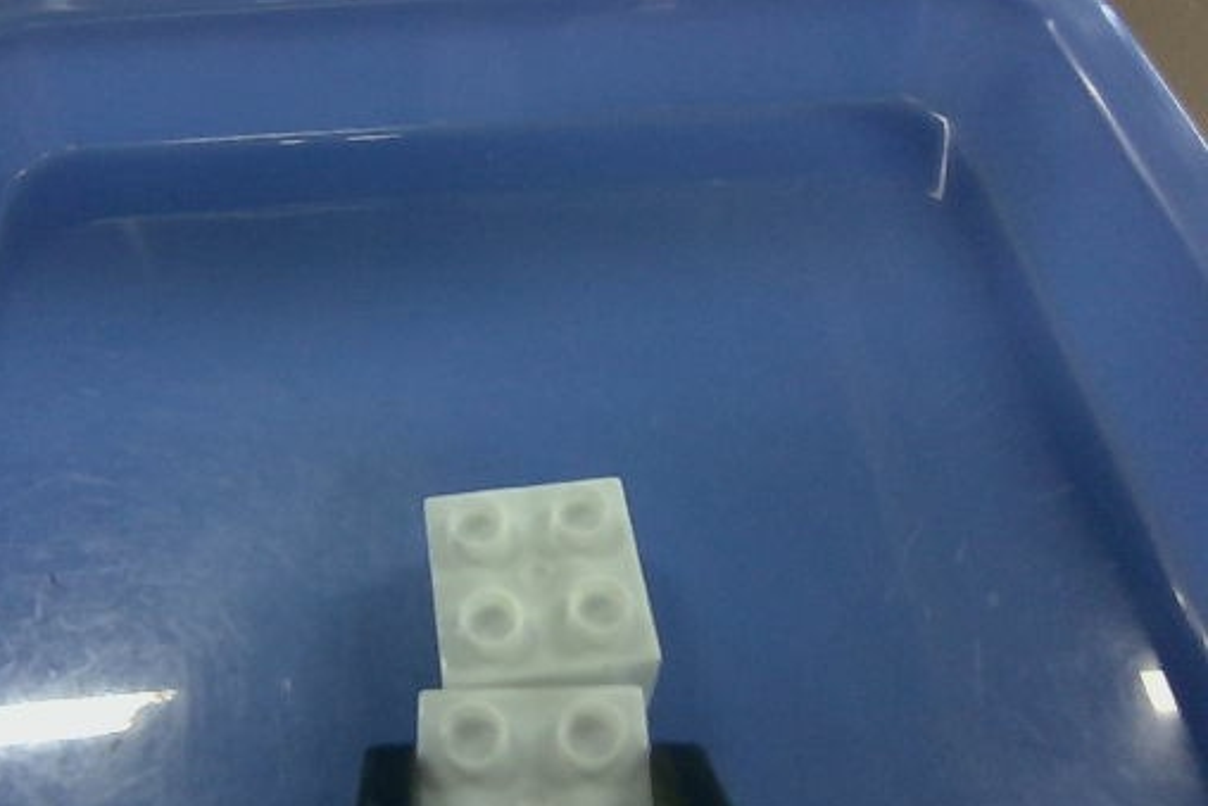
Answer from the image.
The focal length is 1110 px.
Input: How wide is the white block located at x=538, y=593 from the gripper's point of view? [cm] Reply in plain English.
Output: A grasp on the white block located at x=538, y=593 requires a jaw opening of about 3.1 centimetres.
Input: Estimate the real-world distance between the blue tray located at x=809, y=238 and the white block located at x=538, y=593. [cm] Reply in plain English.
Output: The real-world distance between the blue tray located at x=809, y=238 and the white block located at x=538, y=593 is approximately 11.4 centimetres.
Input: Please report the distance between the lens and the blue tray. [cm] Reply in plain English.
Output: The blue tray appears at a camera distance of 23.4 centimetres.
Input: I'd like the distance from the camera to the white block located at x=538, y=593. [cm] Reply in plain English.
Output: Seen from the camera, the white block located at x=538, y=593 lies at a depth of 16.4 centimetres.
